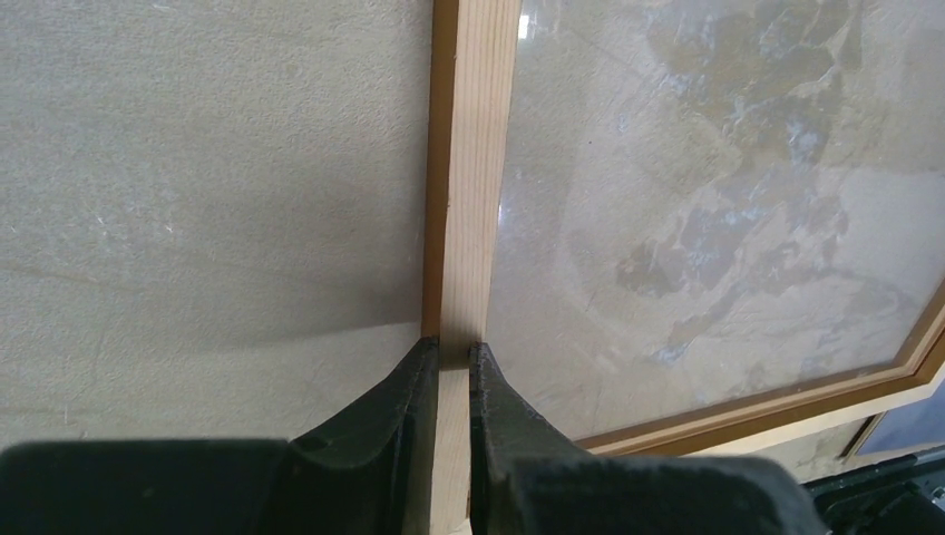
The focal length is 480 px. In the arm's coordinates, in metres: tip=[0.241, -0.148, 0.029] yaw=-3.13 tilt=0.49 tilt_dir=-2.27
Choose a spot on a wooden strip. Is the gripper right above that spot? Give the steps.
Wooden strip: pixel (474, 22)
Going straight down, the gripper lands at: (438, 319)
Error right in the image ≈ 0.008 m
Error up in the image ≈ 0.090 m
Image right, in the arm's axes = (cos(yaw), sin(yaw)) = (cos(-3.13), sin(-3.13)) = (-1.000, -0.012)
Image up, in the arm's axes = (-sin(yaw), cos(yaw)) = (0.012, -1.000)
Move = error right · image right + error up · image up = 0.008 · (-1.000, -0.012) + 0.090 · (0.012, -1.000) = (-0.007, -0.090) m
Goal = tip + move = (0.241, -0.148) + (-0.007, -0.090) = (0.234, -0.238) m
Length of the move = √((-0.007)² + (-0.090)²) = 0.090 m
Lined up (within 0.02 m)? 0.090 ≥ 0.02, so no
